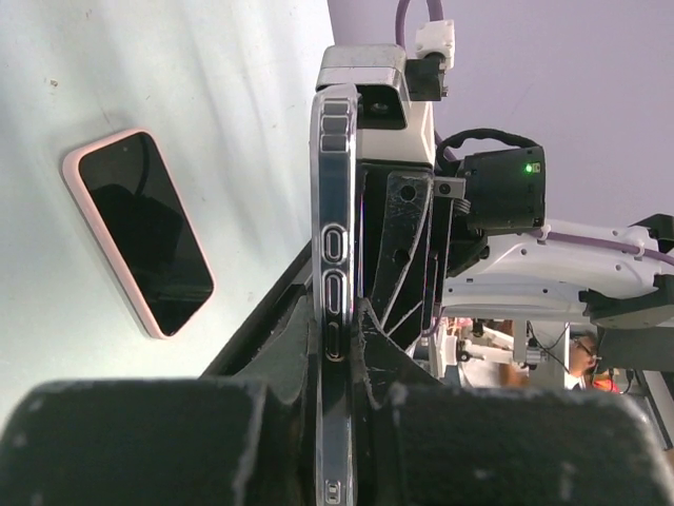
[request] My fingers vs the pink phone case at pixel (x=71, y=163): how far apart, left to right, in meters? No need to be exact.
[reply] 0.16 meters to the left
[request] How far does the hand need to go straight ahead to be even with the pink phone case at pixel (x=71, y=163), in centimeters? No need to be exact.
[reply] 12 centimeters
